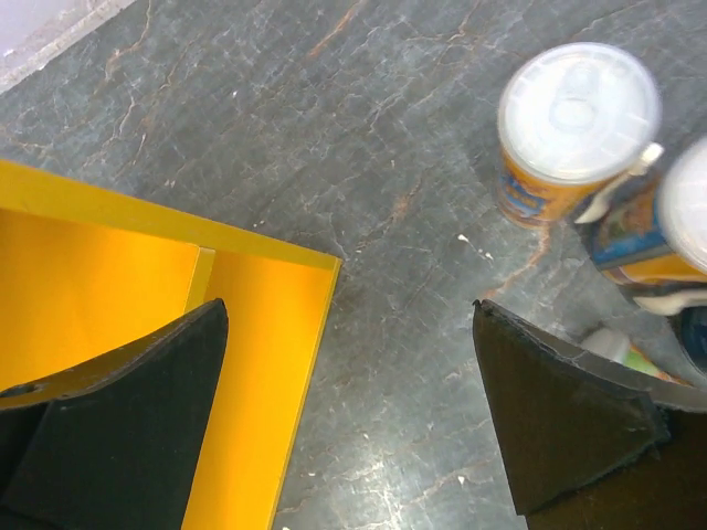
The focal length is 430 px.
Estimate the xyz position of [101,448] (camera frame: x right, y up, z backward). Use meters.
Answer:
(-0.044, -0.032, -0.075)

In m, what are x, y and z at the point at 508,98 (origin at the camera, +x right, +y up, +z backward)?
(0.073, 0.079, -0.202)

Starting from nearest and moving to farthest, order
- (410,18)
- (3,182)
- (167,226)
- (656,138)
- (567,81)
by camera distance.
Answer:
(3,182)
(167,226)
(567,81)
(656,138)
(410,18)

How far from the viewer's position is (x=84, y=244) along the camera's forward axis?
0.207m

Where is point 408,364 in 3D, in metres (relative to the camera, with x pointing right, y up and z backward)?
(0.044, -0.079, -0.345)

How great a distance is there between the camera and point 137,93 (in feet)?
1.469

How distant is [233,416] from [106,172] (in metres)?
0.289

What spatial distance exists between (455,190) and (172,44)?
32.9cm

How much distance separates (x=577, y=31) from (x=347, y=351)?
31.0 cm

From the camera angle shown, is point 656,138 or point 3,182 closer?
point 3,182

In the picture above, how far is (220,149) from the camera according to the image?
413mm

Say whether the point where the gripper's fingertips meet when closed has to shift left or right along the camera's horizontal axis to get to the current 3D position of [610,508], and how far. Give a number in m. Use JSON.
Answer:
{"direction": "right", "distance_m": 0.047}

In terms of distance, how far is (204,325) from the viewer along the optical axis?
128mm

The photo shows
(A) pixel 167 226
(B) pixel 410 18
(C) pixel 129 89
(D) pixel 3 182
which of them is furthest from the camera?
(C) pixel 129 89

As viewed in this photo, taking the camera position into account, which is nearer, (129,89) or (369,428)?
(369,428)

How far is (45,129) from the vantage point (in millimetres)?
482

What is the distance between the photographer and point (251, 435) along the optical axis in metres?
0.365

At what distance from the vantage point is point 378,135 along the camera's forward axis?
36.8 cm

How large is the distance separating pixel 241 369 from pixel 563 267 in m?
0.274

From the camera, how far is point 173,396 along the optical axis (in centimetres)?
10.5

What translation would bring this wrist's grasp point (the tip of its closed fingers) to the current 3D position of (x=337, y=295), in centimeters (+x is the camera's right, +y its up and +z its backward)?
(-1.2, -0.8, -21.8)

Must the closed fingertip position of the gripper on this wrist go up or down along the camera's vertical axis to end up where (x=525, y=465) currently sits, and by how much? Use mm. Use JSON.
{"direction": "down", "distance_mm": 32}

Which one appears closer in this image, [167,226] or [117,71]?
[167,226]

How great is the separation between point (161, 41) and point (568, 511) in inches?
20.34

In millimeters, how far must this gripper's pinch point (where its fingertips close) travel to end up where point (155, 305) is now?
98

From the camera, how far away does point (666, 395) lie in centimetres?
7.1

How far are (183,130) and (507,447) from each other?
0.417m
